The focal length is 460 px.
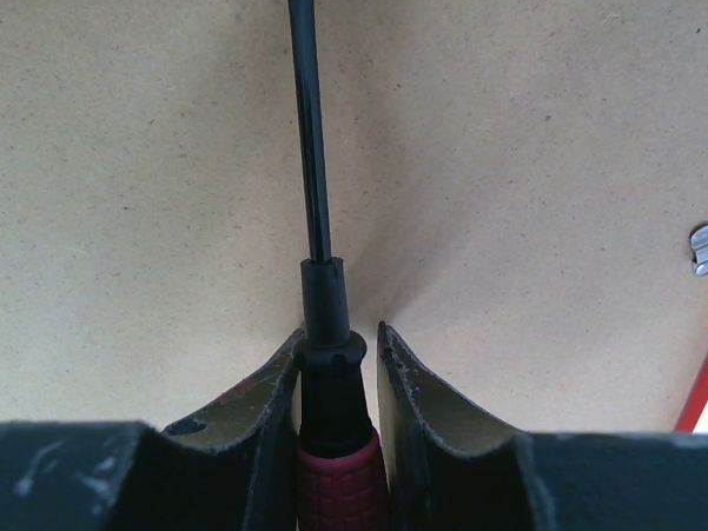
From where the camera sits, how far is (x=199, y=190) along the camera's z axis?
4.77 inches

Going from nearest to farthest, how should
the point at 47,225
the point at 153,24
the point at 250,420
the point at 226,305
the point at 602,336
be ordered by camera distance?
the point at 250,420 < the point at 153,24 < the point at 47,225 < the point at 226,305 < the point at 602,336

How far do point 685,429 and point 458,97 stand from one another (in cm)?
21.3

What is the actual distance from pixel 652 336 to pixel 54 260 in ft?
0.683

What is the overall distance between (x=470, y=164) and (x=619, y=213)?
53mm

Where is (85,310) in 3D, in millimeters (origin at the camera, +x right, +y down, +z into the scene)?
(-83, 14, 142)

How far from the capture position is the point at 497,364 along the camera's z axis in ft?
0.581

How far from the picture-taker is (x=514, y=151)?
0.405ft

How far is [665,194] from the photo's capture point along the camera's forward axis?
0.137 metres

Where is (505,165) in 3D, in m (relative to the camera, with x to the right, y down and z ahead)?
(0.041, -0.027, 0.126)

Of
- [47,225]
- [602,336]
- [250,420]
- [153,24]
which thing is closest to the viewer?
[250,420]

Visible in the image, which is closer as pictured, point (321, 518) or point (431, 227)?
point (321, 518)

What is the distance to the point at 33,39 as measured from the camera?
9.6 centimetres

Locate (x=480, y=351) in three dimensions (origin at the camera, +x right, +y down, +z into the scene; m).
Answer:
(0.047, 0.032, 0.172)

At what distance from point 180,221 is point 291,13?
6.2 cm

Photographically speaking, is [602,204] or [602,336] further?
[602,336]

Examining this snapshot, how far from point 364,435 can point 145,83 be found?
3.74 inches

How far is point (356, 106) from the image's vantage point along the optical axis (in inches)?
4.41

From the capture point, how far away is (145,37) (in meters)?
0.098

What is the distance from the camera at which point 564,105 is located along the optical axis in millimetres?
117

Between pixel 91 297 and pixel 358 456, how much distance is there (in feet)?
0.310

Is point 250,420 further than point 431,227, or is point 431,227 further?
point 431,227

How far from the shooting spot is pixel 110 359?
155mm
